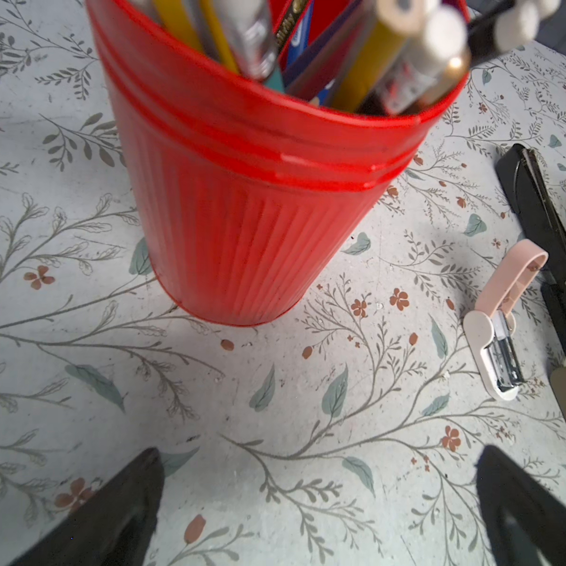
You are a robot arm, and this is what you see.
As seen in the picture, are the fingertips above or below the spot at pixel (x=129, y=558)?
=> above
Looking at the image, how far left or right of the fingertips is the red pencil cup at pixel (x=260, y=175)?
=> left by 1.3cm
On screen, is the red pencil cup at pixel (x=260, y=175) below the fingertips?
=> no
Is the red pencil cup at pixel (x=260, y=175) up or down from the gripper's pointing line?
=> up
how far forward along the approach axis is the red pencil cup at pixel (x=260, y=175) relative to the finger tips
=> 1.4cm
